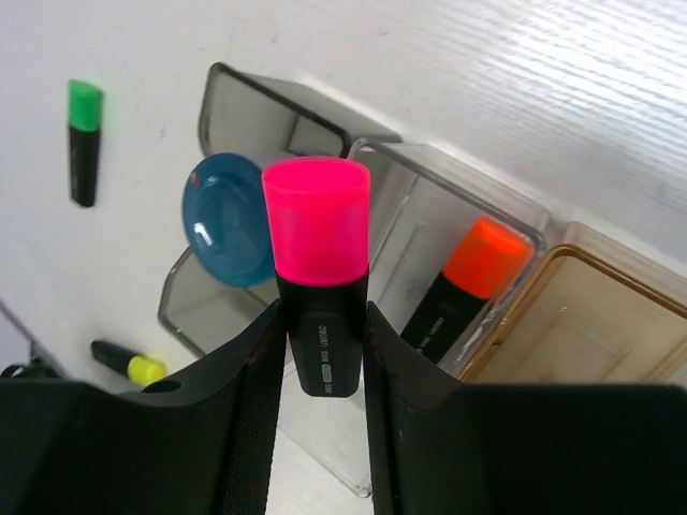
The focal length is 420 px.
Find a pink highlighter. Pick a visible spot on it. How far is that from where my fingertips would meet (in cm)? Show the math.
Where the fingertips would meet: at (325, 310), depth ≈ 14.9 cm
Pink highlighter: at (316, 195), depth ≈ 10.1 cm
Forward = object depth - fingertip depth = 10.1 - 14.9 = -4.8 cm
Right of the fingertips ≈ 0.0 cm
Down from the fingertips ≈ -3.3 cm
Straight-line distance = √(forward² + right² + down²) = √((-4.8)² + 0.0² + (-3.3)²) = 5.8 cm
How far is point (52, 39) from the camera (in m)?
0.344
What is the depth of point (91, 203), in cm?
37.3
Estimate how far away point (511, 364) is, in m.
0.221
